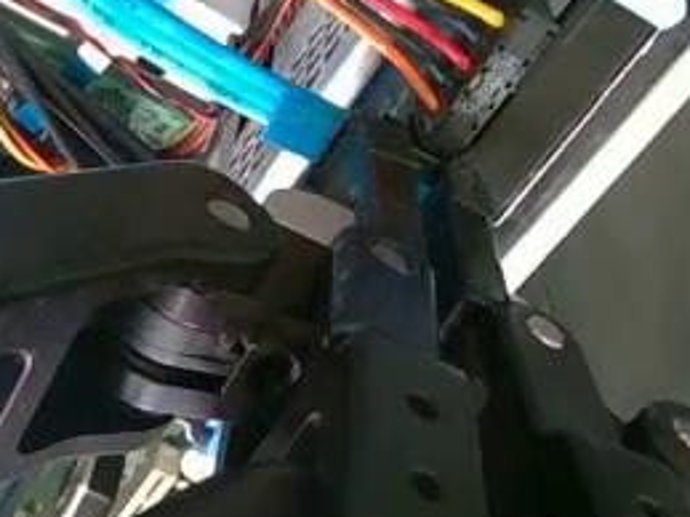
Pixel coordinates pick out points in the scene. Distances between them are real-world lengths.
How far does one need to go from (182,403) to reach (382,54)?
2.60 inches

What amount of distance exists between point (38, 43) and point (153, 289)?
0.19 m

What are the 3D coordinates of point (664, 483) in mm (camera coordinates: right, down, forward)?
(30, 21, 98)

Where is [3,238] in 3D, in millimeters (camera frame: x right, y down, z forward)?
(-29, -2, 90)

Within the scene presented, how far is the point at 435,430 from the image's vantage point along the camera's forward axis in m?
0.09

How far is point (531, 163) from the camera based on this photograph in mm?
163

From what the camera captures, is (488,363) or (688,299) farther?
(688,299)

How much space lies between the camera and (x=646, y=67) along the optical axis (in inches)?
6.05

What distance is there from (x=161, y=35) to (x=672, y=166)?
0.485ft

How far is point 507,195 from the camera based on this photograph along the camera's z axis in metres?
0.17

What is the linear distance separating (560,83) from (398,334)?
0.219ft

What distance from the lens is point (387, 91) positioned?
161 millimetres

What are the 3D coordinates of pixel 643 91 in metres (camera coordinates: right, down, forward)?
(0.043, -0.024, 0.154)

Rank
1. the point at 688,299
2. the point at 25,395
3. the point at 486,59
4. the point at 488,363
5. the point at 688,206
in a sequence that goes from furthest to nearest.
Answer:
the point at 688,206
the point at 688,299
the point at 486,59
the point at 488,363
the point at 25,395

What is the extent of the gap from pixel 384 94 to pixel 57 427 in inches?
3.12

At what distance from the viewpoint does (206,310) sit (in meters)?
0.11

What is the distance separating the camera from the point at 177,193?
109 millimetres

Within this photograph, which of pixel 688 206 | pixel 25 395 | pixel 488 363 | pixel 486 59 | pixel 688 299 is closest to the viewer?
pixel 25 395

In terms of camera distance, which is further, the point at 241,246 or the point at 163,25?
the point at 163,25

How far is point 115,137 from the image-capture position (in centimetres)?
25.4

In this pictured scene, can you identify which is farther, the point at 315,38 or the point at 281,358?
the point at 315,38

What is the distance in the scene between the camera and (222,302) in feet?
0.35

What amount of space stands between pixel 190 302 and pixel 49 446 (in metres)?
0.02
